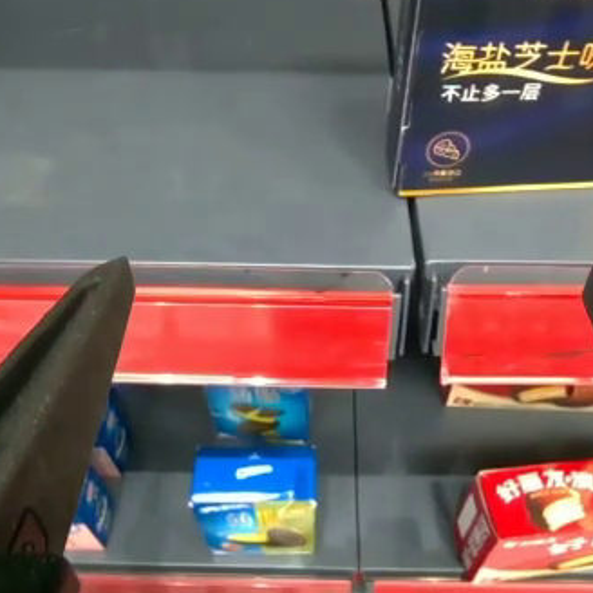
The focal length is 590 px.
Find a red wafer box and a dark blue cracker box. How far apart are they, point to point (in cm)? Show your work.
Red wafer box: at (563, 516), depth: about 45.0 cm
Dark blue cracker box: at (254, 481), depth: about 45.6 cm
Offset across the image: about 23.8 cm
Depth offset = 45.6 - 45.0 = 0.6 cm
Distance = sqrt(offset across the image^2 + depth offset^2) = sqrt(23.8^2 + 0.6^2) = 23.8 cm
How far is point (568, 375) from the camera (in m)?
0.222
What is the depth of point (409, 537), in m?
0.554
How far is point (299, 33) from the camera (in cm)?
33.3
